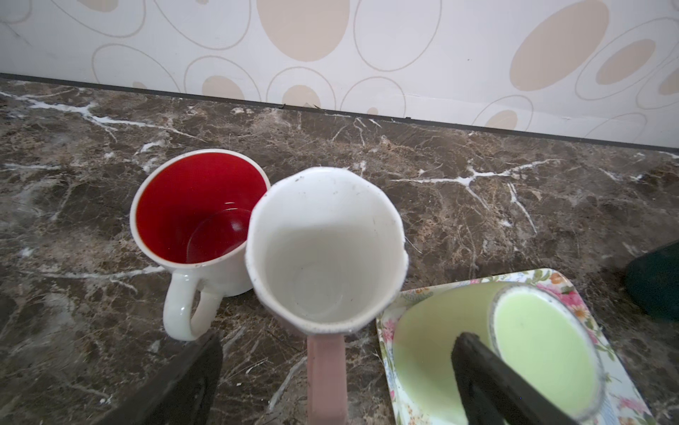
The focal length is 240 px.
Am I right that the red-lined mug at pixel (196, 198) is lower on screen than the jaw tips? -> no
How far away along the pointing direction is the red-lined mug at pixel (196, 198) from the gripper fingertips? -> 0.114 m
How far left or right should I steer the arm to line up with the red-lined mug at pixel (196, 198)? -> 0.113 m left
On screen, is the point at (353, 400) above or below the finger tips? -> below
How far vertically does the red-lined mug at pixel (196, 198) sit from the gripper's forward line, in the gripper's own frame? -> 0.010 m up
